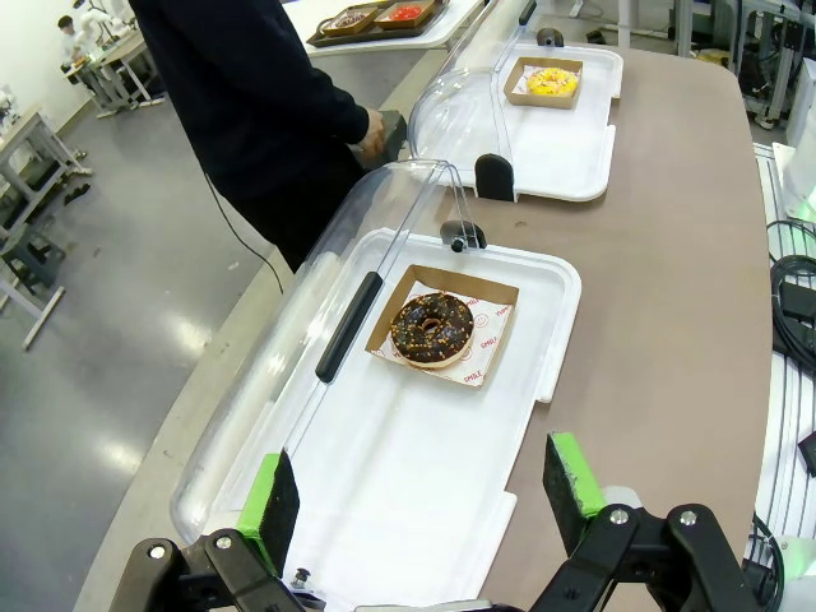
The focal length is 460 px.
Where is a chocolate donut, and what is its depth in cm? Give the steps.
Location: (431, 330)
Endpoints: (404, 358), (461, 301)
Size in pixels = √((461 − 404)² + (358 − 301)²) = 81 px
True size ≈ 9.4 cm
Distance = focal length × true size ÷ size in pixels = 460 × 9.4 ÷ 81 = 53.4 cm
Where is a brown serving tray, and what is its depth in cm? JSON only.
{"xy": [372, 32], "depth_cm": 110.2}
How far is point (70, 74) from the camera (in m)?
3.493
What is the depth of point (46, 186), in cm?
279.5
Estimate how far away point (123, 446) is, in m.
1.674
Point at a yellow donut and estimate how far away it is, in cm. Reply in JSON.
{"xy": [551, 82], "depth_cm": 71.6}
